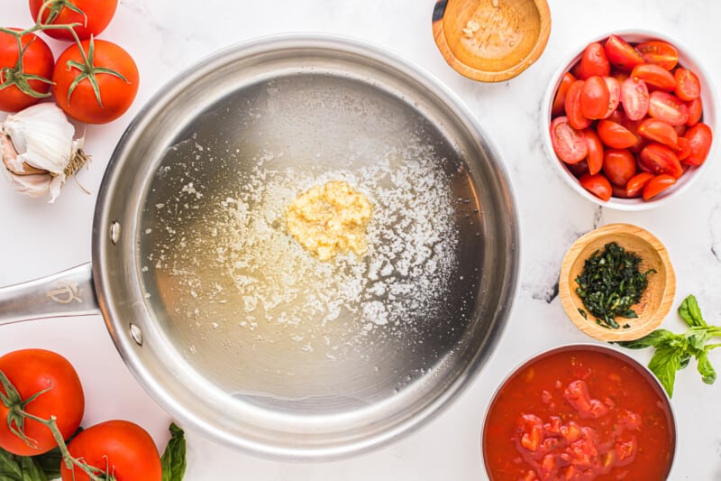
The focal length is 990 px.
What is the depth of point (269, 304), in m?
0.71
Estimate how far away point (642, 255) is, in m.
0.70
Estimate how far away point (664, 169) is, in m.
0.68
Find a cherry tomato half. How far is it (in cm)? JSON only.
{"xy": [575, 106], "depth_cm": 67.7}
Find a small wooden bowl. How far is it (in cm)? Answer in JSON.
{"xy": [650, 296], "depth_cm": 69.8}
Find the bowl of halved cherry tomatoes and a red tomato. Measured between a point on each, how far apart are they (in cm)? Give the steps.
Bowl of halved cherry tomatoes: pixel (631, 119), depth ≈ 68.1 cm
Red tomato: pixel (105, 83), depth ≈ 66.3 cm
Difference in the image plane ≈ 35.7 cm
Depth difference = 68.1 - 66.3 = 1.8 cm
Straight-line distance = √(difference in the image plane² + depth difference²) = √(35.7² + 1.8²) = 35.7 cm
